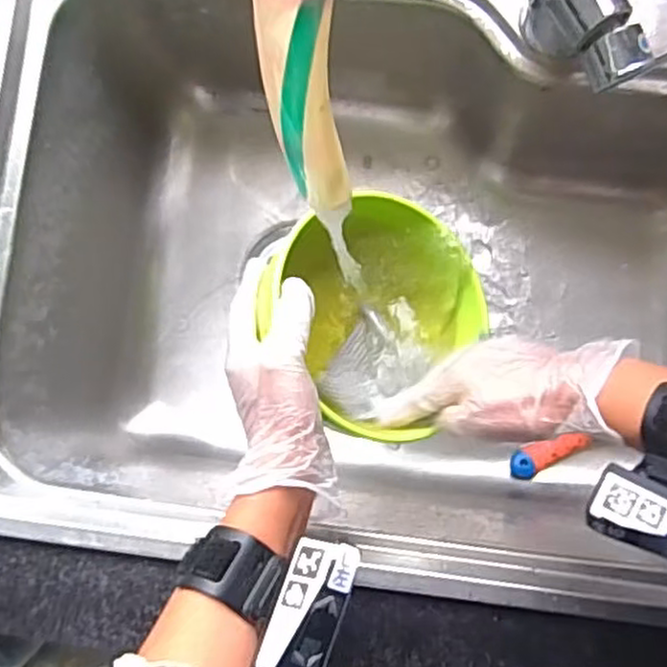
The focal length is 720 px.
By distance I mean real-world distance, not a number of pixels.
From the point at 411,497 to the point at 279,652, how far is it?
0.297 m

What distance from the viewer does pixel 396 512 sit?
56.3 cm

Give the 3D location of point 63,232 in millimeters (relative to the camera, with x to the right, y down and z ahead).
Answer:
(-207, -81, 610)

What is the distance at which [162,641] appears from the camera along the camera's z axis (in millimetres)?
368

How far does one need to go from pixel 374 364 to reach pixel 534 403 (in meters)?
0.155

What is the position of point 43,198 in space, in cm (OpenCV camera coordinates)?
(-21.2, -10.3, 58.4)

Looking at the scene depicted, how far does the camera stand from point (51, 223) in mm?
595

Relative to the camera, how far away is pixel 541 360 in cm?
42.0

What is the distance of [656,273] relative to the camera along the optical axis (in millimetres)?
642

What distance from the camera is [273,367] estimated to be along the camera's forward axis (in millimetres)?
416

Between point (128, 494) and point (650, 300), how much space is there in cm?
48.0

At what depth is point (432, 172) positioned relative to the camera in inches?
27.80

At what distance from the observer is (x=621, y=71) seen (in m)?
0.414

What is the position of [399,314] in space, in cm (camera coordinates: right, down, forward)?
(5.4, -1.4, 53.7)

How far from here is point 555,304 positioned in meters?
0.674

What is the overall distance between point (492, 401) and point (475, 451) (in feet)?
0.949
